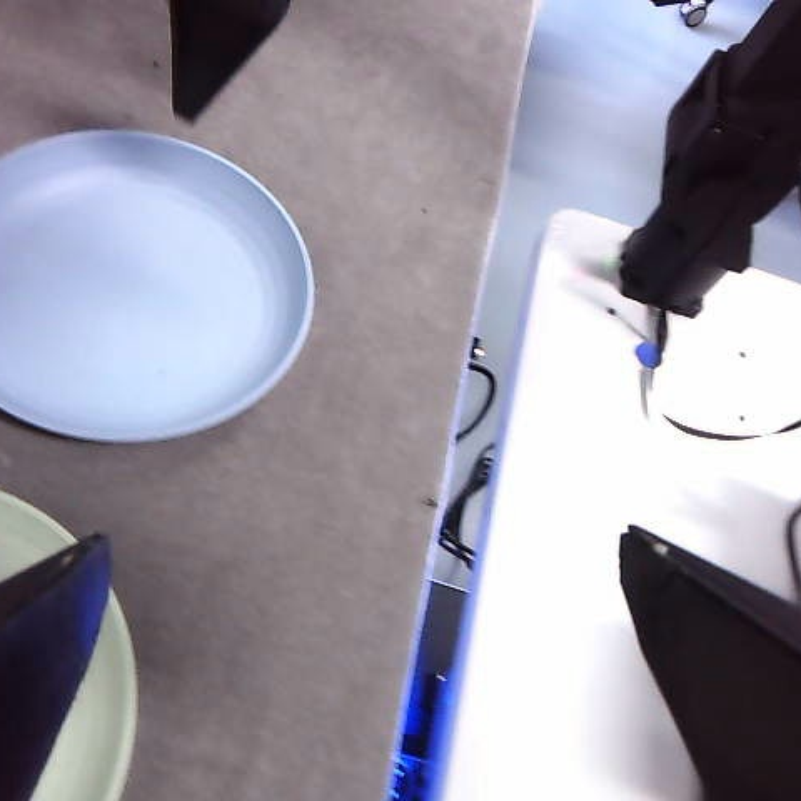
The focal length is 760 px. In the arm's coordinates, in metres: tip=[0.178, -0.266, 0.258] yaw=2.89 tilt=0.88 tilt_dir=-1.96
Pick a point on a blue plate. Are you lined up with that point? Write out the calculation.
Blue plate: at (115, 286)
Spot straight below the gripper: (280, 726)
Offset right in the image ≈ -0.104 m
Offset up in the image ≈ 0.227 m
Image right, in the arm's axes = (cos(yaw), sin(yaw)) = (cos(2.89), sin(2.89)) = (-0.969, 0.249)
Image up, in the arm's axes = (-sin(yaw), cos(yaw)) = (-0.249, -0.969)
Move = offset right * image right + offset up * image up = -0.104 * (-0.969, 0.249) + 0.227 * (-0.249, -0.969) = (0.044, -0.246) m
Target = tip + move = (0.178, -0.266) + (0.044, -0.246) = (0.222, -0.512) m
Length of the move = sqrt(0.044^2 + (-0.246)^2) = 0.250 m
Lined up (within 0.02 m)? 0.250 >= 0.02, so no
